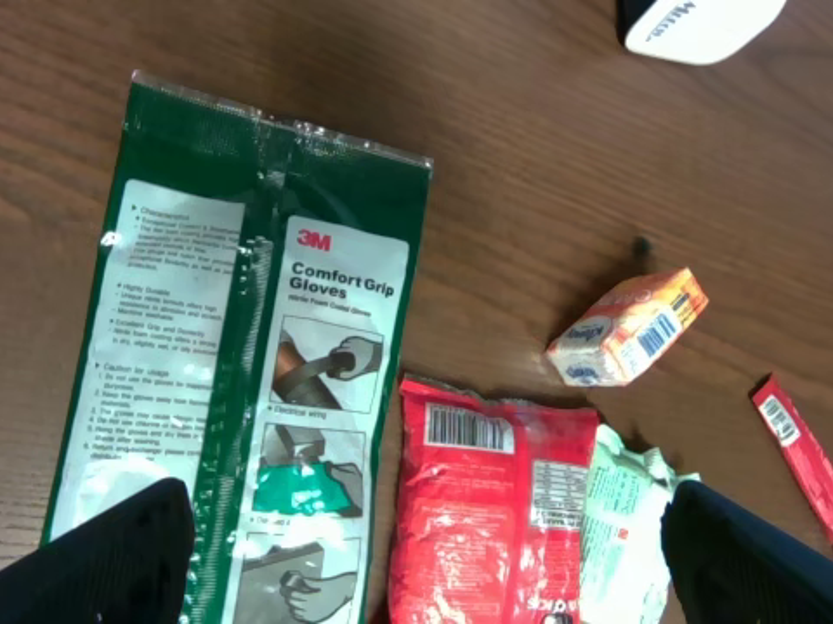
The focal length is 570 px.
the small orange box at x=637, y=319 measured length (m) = 0.086
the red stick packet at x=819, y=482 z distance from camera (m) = 0.378
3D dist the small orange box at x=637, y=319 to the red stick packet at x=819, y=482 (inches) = 8.7
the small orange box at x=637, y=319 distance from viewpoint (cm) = 28.0
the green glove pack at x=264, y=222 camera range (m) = 0.255
